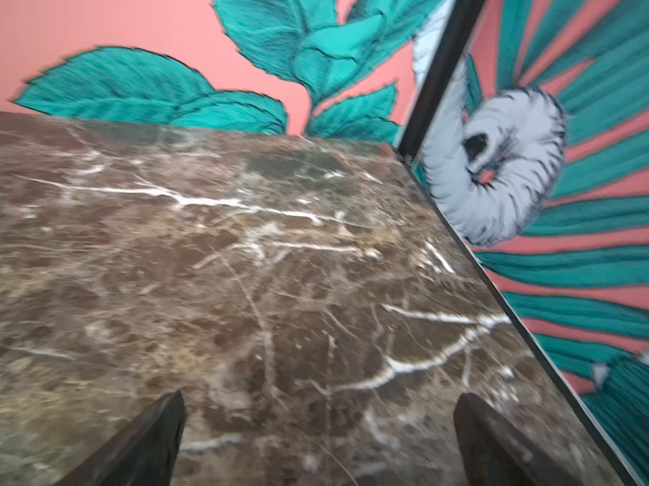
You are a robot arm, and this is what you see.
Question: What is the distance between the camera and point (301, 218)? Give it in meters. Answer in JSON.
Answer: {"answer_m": 0.281}

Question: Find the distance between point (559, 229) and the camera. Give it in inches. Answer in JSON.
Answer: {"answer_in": 11.0}

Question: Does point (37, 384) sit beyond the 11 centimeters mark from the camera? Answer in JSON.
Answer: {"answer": true}

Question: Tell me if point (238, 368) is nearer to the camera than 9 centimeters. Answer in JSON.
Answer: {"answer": false}

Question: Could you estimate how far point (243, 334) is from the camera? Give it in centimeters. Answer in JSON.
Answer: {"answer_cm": 18.6}

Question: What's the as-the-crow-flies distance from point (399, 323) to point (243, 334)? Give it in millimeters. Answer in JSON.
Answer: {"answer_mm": 120}

